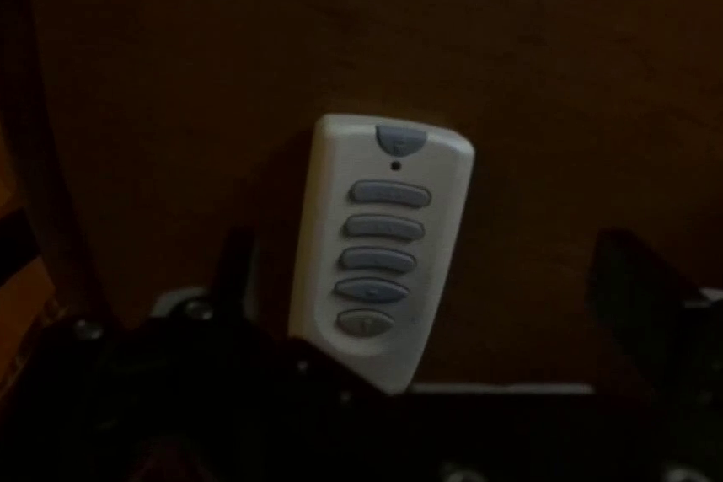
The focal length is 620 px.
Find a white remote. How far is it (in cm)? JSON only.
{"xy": [381, 254], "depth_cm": 19.8}
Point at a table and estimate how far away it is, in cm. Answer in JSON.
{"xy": [563, 52], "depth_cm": 19.9}
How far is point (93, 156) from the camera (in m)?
0.20
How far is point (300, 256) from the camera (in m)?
0.20
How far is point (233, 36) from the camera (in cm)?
19.0
